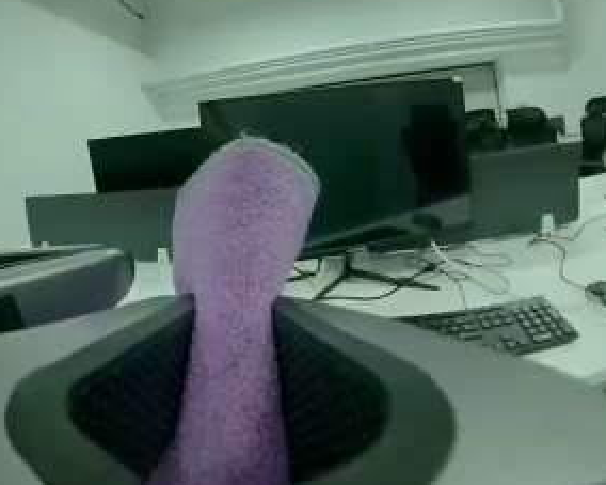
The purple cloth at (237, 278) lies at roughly 11 cm from the camera.
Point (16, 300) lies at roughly 9 cm from the camera.
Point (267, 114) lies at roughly 61 cm from the camera.
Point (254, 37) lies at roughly 319 cm from the camera.
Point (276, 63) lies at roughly 318 cm from the camera.
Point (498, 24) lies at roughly 283 cm from the camera.
